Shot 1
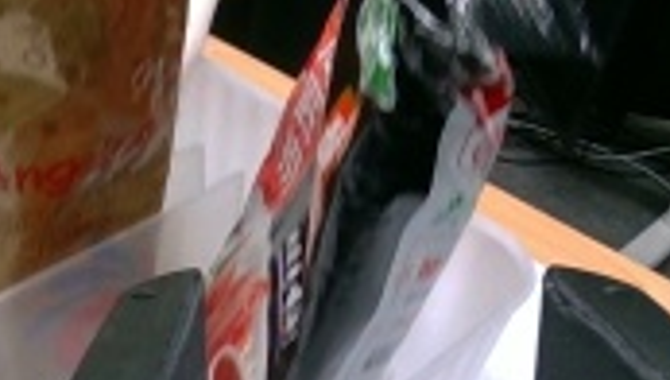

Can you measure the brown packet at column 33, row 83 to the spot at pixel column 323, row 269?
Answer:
Just about 0.105 m.
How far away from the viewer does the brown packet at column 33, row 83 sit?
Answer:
Close to 0.215 m.
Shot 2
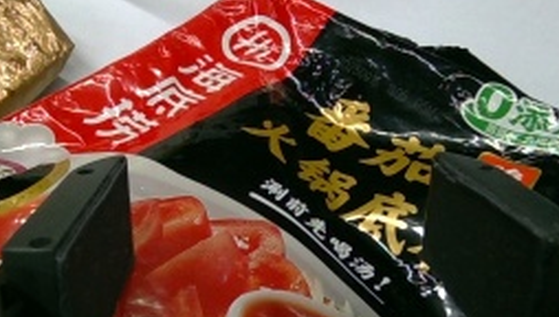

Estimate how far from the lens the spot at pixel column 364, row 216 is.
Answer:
Around 0.133 m.
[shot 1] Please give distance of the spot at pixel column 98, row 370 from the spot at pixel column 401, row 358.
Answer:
Somewhere around 0.234 m.
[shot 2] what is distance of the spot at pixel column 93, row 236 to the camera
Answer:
I'd estimate 0.068 m.
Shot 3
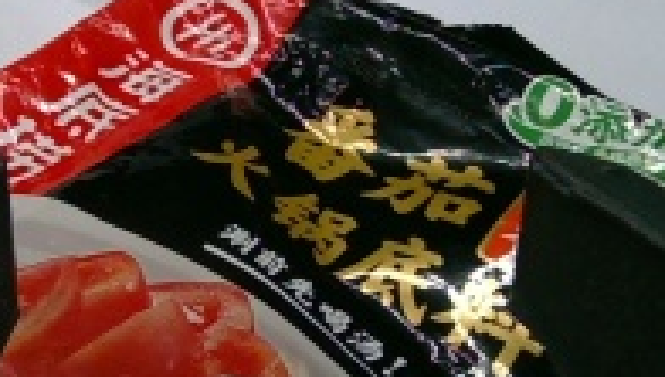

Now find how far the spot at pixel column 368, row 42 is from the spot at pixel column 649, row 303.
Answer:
I'd say 0.120 m.
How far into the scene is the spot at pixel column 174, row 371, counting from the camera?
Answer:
Maybe 0.113 m.
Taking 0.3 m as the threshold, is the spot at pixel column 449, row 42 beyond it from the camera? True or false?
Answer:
False
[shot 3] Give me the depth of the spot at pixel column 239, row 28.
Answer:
I'd say 0.193 m.
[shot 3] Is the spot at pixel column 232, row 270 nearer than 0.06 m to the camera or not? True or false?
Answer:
False
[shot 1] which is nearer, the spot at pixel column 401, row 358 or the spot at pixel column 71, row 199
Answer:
The nearer one is the spot at pixel column 71, row 199.
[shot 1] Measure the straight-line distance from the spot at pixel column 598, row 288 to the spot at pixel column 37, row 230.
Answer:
Estimated: 0.183 m.
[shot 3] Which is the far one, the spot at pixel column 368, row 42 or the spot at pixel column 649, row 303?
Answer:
The spot at pixel column 368, row 42 is further.
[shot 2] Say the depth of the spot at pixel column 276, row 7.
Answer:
Roughly 0.190 m.
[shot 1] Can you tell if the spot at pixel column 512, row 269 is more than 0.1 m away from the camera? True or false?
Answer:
True
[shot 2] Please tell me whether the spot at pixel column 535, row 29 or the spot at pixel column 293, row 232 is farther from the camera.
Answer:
The spot at pixel column 535, row 29 is more distant.
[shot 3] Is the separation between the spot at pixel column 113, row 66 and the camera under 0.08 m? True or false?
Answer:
False
